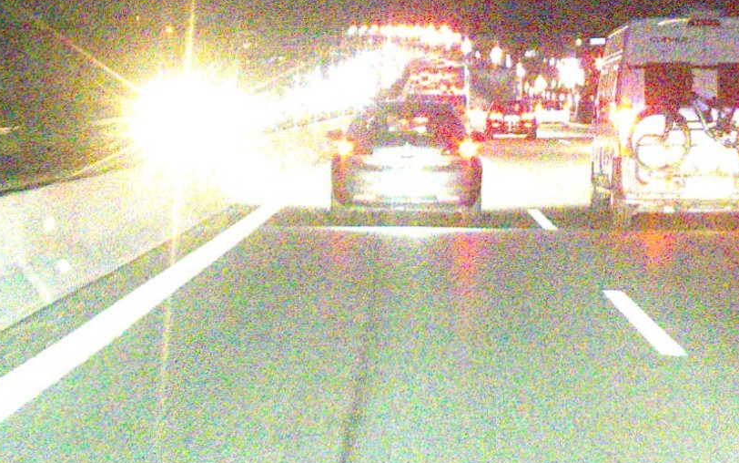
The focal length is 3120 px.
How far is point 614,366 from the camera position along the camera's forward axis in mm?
17990

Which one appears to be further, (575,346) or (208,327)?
(208,327)

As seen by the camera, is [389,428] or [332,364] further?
[332,364]

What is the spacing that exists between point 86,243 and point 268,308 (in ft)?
7.51

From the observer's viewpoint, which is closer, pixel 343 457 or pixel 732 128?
pixel 343 457

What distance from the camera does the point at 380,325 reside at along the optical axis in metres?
21.0

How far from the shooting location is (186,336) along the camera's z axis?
1978 centimetres

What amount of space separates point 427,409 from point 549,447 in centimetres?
160

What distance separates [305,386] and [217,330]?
4012 mm

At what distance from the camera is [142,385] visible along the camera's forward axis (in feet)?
54.6

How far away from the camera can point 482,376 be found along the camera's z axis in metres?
17.5

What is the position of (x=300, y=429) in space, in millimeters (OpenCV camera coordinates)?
(-318, 908, 14473)

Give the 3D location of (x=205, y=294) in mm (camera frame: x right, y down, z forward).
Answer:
(-1262, 486, 24093)

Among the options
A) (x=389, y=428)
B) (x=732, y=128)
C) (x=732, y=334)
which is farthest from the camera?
(x=732, y=128)

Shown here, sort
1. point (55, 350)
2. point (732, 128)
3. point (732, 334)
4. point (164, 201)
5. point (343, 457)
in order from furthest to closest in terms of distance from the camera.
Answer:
point (732, 128) → point (164, 201) → point (732, 334) → point (55, 350) → point (343, 457)

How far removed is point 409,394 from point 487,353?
276cm

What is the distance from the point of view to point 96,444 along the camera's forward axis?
1379cm

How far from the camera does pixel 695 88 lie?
3470cm

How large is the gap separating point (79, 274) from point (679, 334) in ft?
16.5

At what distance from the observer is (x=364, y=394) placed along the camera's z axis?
1626cm

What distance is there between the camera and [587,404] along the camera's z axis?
15736 millimetres

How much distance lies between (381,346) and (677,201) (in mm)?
15695

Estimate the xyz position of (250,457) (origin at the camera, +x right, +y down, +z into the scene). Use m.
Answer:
(-0.50, 0.95, 13.25)
